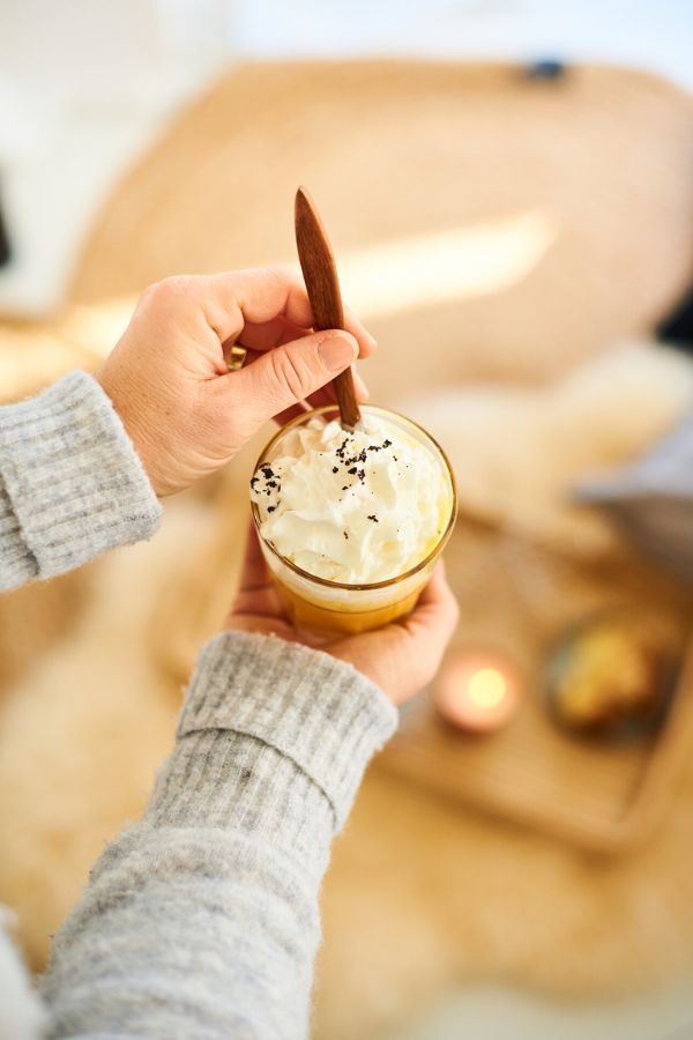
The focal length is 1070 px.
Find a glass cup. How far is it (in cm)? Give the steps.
Location: (338, 594)
Opposite edges: (332, 631), (394, 411)
Span in the image = √((394 − 332)² + (631 − 411)²) = 229 px
Physical span ≈ 9.9 cm
Distance = focal length × physical span / span in the image = 1070 × 9.9 / 229 = 46.3 cm
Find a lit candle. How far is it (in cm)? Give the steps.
Location: (477, 691)
Opposite edges: (433, 692), (519, 690)
Span in the image = √((519 − 433)² + (692 − 690)²) = 86 px
Physical span ≈ 5.4 cm
Distance = focal length × physical span / span in the image = 1070 × 5.4 / 86 = 67.2 cm
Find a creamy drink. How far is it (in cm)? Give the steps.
Location: (352, 517)
Opposite edges: (341, 630), (364, 406)
Span in the image = √((364 − 341)² + (630 − 406)²) = 225 px
Physical span ≈ 9.3 cm
Distance = focal length × physical span / span in the image = 1070 × 9.3 / 225 = 44.2 cm
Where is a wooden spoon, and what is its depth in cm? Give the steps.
Location: (325, 294)
Opposite edges: (299, 187), (352, 428)
Span in the image = √((352 − 299)² + (428 − 187)²) = 247 px
Physical span ≈ 9.6 cm
Distance = focal length × physical span / span in the image = 1070 × 9.6 / 247 = 41.6 cm
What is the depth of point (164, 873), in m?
0.402
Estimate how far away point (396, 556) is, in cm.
43.6
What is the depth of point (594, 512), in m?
0.727
